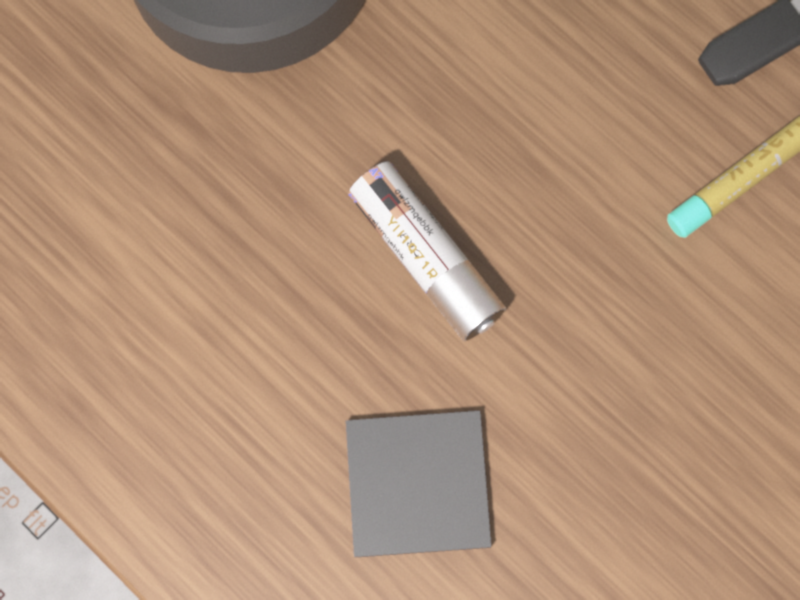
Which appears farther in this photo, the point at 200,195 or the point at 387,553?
the point at 200,195

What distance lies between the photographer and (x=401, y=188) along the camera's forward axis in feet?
1.687

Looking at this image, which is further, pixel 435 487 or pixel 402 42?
pixel 402 42

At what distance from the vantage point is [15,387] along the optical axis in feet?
1.708

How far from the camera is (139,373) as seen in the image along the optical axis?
1.707 ft

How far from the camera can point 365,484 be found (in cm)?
50.4

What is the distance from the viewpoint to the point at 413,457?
0.505 m

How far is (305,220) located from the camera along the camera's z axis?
530 millimetres

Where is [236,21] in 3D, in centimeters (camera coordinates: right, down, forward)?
(-5.5, -9.3, 51.0)

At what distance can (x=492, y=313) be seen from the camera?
1.648 feet

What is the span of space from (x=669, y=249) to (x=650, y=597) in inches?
4.65

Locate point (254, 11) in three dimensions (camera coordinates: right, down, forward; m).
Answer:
(-0.049, -0.097, 0.510)

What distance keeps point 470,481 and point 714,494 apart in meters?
0.081

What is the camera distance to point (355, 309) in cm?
52.3

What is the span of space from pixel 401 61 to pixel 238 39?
0.206 ft

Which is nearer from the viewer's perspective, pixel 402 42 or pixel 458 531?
pixel 458 531

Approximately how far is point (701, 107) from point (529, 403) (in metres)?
0.122

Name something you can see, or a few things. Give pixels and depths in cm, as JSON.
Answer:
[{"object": "tile", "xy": [417, 484], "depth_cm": 50.3}]
